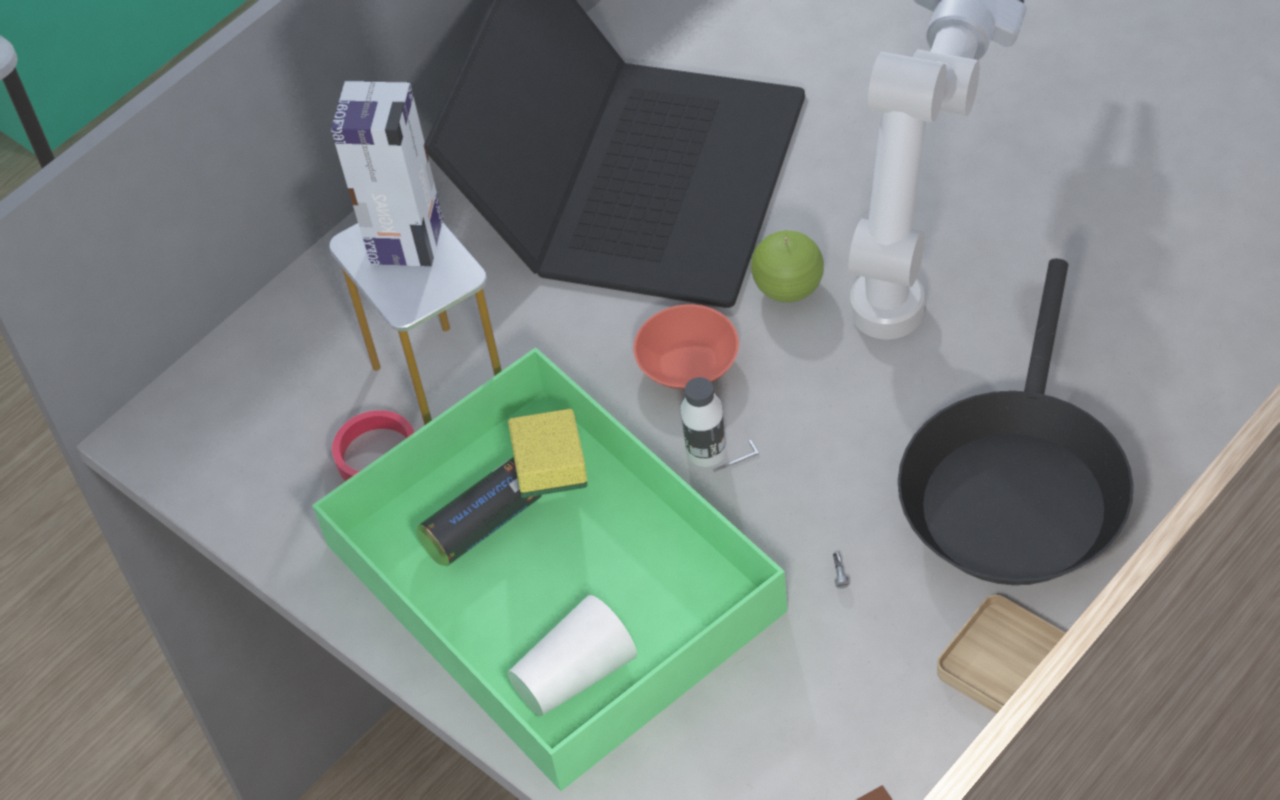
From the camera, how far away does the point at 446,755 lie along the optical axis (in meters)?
3.316

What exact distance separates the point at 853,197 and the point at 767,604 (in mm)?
593

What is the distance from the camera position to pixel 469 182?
8.272ft

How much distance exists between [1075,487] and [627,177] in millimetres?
670

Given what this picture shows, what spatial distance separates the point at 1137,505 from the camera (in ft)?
7.676

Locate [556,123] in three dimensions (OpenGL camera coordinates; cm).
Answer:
(-9.9, 32.7, -266.4)

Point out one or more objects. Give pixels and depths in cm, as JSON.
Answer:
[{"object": "bolt", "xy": [840, 578], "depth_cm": 230.2}, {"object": "box", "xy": [388, 172], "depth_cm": 224.2}]

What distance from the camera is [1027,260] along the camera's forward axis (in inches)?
100.55

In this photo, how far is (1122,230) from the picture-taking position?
2.568 metres

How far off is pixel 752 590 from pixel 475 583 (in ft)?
0.952

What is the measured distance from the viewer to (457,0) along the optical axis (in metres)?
2.654

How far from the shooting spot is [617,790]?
7.205 ft

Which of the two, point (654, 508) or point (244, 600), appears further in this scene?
point (244, 600)

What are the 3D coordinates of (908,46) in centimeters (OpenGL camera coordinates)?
(33.1, 43.6, -278.0)

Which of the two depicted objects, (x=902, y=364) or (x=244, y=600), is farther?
(x=244, y=600)

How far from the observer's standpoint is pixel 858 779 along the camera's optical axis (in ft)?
7.148

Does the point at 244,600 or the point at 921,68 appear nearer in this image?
the point at 921,68

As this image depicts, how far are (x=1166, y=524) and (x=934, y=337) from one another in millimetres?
793
